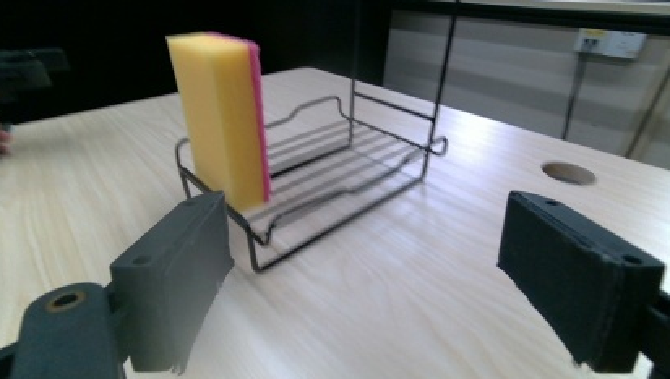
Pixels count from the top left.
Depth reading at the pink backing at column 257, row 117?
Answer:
approx. 218 millimetres
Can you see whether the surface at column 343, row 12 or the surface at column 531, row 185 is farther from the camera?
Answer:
the surface at column 343, row 12
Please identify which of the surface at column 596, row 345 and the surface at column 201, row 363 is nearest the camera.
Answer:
the surface at column 596, row 345
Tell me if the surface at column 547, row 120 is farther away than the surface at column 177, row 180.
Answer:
yes
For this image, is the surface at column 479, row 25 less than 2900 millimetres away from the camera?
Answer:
yes
